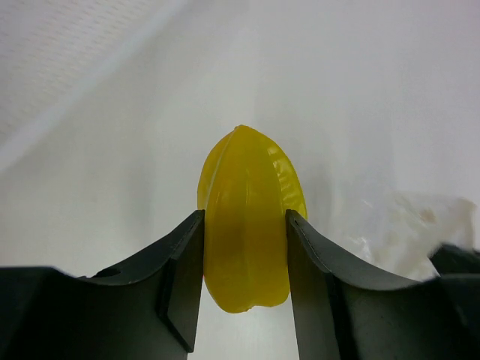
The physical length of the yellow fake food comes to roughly 85 mm.
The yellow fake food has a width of 49 mm.
